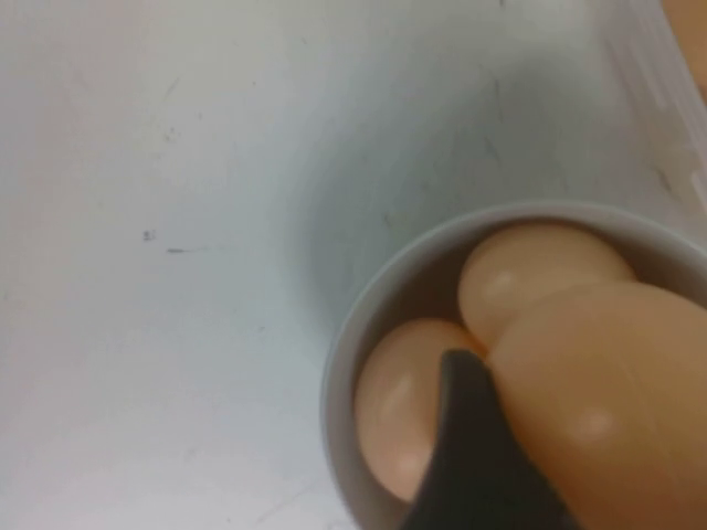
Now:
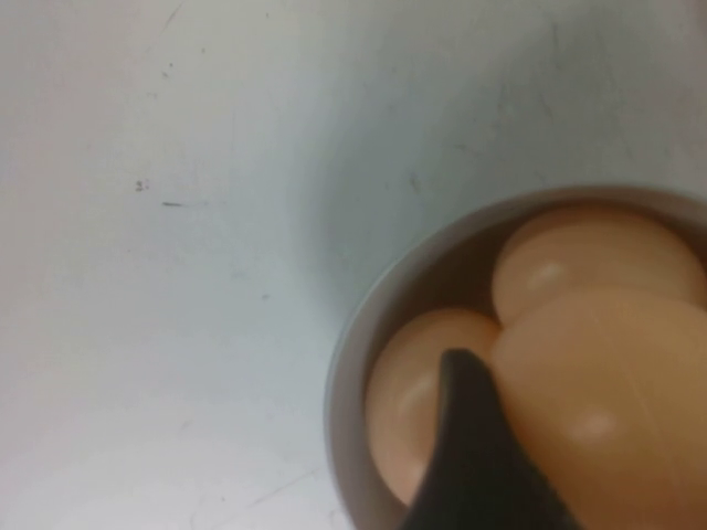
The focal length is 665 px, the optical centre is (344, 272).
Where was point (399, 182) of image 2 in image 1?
[373, 219]
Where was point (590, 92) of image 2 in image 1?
[528, 134]
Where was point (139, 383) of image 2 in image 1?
[150, 414]
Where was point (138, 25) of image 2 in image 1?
[143, 98]
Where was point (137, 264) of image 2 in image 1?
[146, 305]
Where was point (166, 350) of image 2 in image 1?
[173, 381]
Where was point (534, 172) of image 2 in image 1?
[487, 204]
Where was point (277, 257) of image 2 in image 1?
[271, 291]
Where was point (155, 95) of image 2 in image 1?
[158, 156]
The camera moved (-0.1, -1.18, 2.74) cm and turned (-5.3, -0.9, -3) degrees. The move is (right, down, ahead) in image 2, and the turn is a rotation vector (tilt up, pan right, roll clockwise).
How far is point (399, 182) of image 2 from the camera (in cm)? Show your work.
Same point in image 1: (373, 219)
Lens distortion: small
Corrected for the turn = (373, 219) rotated by (5.3, 0.9, 3) degrees = (388, 158)
Disparity in y = 158 - 182 = -24 px
Pixels from centre = 158 - 272 = -114 px
Depth = (focal length × move down - pixels from centre × move ahead) / disparity = (665 × (-1.18) - (-114) × 2.74) / (-24) = (-784.7 - (-312.36)) / (-24) = -472.34 / (-24) = 19.7 cm
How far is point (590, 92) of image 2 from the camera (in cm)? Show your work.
Same point in image 1: (528, 134)
Lens distortion: small
Corrected for the turn = (528, 134) rotated by (5.3, 0.9, 3) degrees = (553, 78)
Disparity in x = 553 - 590 = -37 px
Pixels from centre = 553 - 344 = 209 px
Depth = (focal length × move right - pixels from centre × move ahead) / disparity = (665 × (-0.1) - 209 × 2.74) / (-37) = (-66.5 - 572.66) / (-37) = -639.16 / (-37) = 17.3 cm
